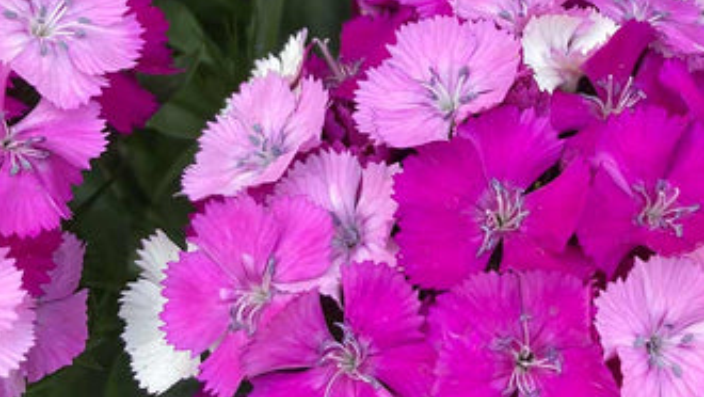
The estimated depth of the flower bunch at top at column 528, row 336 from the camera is 25 centimetres.
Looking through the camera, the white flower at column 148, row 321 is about 28 centimetres away.
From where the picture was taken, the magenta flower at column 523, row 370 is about 25 centimetres away.
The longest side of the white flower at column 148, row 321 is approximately 2 centimetres.
